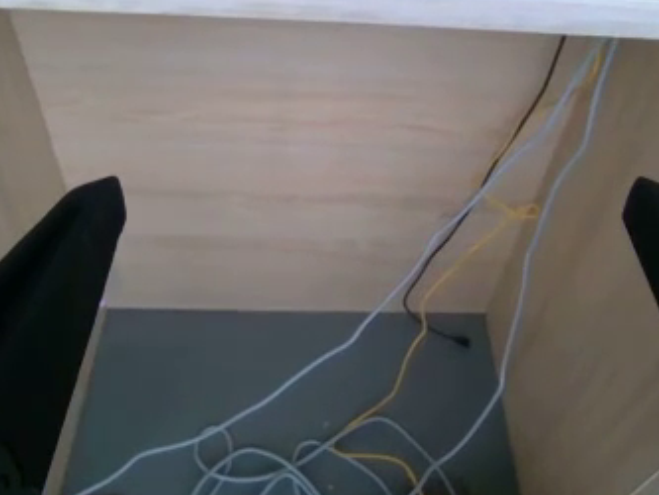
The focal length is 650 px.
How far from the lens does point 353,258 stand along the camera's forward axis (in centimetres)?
116.9

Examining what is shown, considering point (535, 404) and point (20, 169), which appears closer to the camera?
point (20, 169)

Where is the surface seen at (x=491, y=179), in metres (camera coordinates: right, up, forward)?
(0.252, 0.105, 1.012)

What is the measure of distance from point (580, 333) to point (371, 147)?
0.394 metres

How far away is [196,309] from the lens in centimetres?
128.1

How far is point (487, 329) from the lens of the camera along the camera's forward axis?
4.181 ft

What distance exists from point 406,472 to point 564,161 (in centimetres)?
57.0

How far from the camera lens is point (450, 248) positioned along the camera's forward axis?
115.3cm

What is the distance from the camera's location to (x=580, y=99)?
86.4 centimetres

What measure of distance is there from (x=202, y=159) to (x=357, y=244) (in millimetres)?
310

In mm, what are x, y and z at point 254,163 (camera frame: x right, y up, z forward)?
(-112, 127, 997)

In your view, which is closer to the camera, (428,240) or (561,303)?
(561,303)

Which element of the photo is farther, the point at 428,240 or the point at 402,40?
the point at 428,240

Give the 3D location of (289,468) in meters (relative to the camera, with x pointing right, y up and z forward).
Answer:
(-0.064, -0.367, 1.110)

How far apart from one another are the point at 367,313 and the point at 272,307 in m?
0.184

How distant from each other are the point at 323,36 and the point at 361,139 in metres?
0.178

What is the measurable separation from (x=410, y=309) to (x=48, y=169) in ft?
2.292

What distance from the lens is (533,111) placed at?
3.000 ft

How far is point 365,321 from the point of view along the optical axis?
1.279 meters

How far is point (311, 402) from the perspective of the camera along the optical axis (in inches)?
46.53

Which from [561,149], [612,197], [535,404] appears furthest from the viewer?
[535,404]

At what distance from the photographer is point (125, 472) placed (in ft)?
3.612

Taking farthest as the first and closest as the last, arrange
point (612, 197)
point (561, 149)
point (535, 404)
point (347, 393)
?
point (347, 393), point (535, 404), point (561, 149), point (612, 197)
